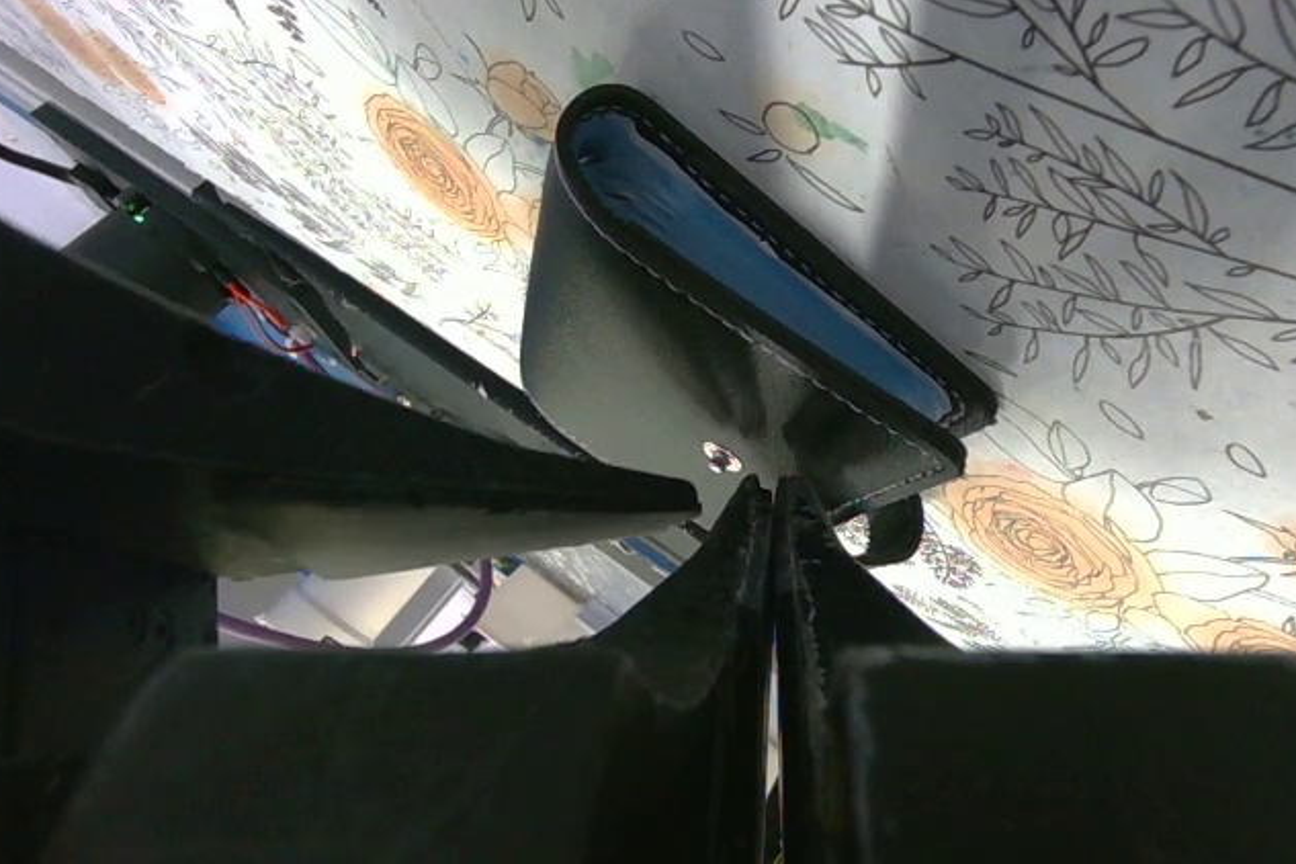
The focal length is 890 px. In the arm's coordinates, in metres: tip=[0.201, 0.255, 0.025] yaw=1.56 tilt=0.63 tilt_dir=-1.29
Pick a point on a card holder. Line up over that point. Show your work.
Card holder: at (719, 361)
Going straight down, the gripper lands at: (847, 395)
Gap right in the image ≈ -0.012 m
Gap up in the image ≈ 0.026 m
Image right, in the arm's axes = (cos(yaw), sin(yaw)) = (cos(1.56), sin(1.56)) = (0.011, 1.000)
Image up, in the arm's axes = (-sin(yaw), cos(yaw)) = (-1.000, 0.011)
Move = gap right × image right + gap up × image up = -0.012 × (0.011, 1.000) + 0.026 × (-1.000, 0.011) = (-0.026, -0.012) m
New position = tip + move = (0.201, 0.255) + (-0.026, -0.012) = (0.175, 0.243) m
Distance to move = √((-0.026)² + (-0.012)²) = 0.029 m
Lined up already (within 0.02 m)? 0.029 ≥ 0.02, so no
